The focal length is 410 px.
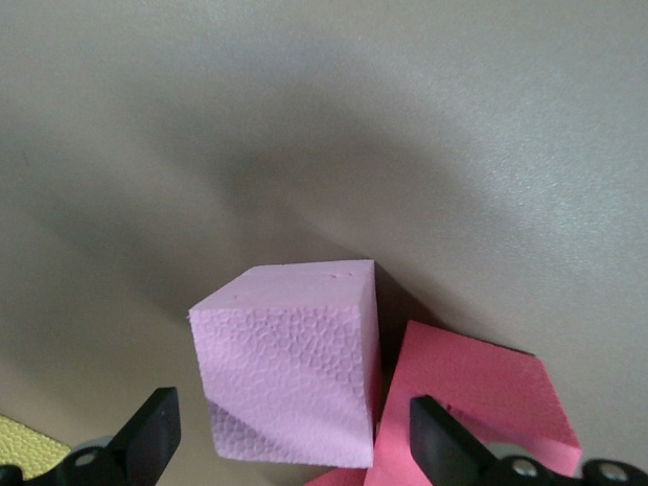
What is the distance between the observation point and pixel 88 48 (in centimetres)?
19.3

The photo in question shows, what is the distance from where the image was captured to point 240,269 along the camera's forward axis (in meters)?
0.200

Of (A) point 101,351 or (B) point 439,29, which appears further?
(A) point 101,351

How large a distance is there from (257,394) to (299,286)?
4.0cm

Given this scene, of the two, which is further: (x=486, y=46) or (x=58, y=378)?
(x=58, y=378)

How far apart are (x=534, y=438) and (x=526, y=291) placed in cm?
6.7

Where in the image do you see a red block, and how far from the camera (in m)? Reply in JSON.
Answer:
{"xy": [470, 395], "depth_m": 0.138}

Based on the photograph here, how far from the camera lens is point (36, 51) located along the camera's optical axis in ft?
0.655

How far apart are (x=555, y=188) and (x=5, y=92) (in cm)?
26.8

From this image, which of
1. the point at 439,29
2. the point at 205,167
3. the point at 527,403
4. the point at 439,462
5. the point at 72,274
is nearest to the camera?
the point at 439,462

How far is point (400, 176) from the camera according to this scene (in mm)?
174

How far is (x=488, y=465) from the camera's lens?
0.321 ft

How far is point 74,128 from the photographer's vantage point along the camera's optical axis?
8.02 inches

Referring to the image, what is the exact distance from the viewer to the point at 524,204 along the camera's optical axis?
0.544 feet

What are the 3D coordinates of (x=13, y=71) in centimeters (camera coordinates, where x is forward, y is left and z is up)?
(20.4, 15.8, 8.7)

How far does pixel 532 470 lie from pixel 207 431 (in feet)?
0.585

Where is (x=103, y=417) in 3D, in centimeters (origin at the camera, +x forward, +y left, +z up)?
(23.9, 13.1, -10.4)

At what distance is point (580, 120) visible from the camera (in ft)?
0.510
